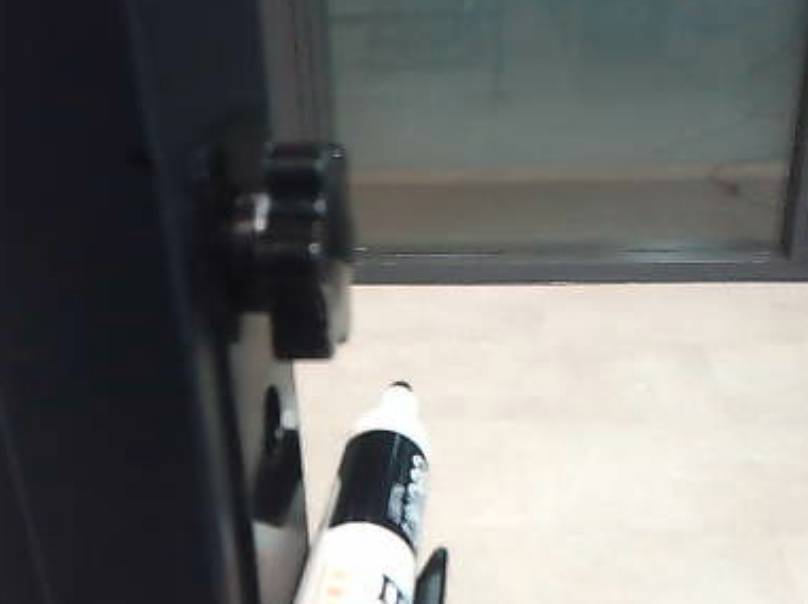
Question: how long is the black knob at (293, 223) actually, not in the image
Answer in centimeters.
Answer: Approx. 2.1 cm.

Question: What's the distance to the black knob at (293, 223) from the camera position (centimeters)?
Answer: Approx. 9.1 cm.

